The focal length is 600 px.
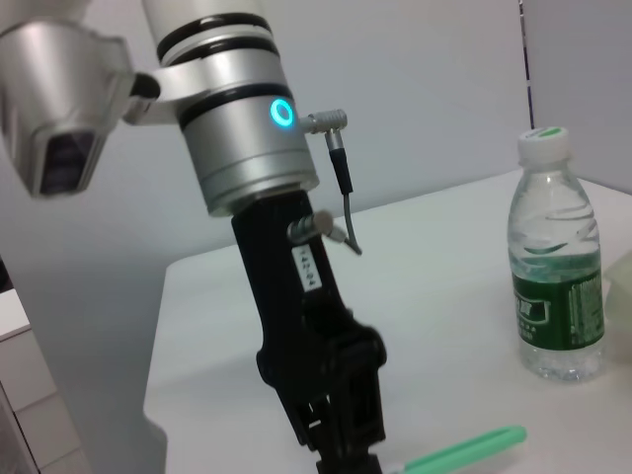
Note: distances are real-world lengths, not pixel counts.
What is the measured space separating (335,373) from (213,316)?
0.389m

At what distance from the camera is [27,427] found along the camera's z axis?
4.339ft

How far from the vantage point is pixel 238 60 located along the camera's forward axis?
318mm

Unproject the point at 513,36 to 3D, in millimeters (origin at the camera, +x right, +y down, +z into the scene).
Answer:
(281, -297, 886)

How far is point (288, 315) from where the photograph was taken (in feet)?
1.021

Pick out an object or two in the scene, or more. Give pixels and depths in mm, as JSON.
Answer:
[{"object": "pale grey wall", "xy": [415, 89], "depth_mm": 890}]

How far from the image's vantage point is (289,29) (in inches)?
33.08

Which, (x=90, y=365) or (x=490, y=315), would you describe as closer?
(x=490, y=315)

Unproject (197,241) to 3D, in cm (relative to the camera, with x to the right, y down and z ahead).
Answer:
(-18.9, 0.4, 89.9)

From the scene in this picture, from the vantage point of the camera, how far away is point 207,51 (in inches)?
12.41

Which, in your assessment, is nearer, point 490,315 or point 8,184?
point 490,315

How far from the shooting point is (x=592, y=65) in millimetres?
761

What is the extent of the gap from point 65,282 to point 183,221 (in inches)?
7.60

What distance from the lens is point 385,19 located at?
2.799 feet

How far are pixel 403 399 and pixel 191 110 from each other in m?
0.268

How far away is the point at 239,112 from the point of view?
1.034 feet

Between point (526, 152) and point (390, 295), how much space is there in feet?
0.874

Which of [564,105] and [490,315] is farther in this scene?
[564,105]
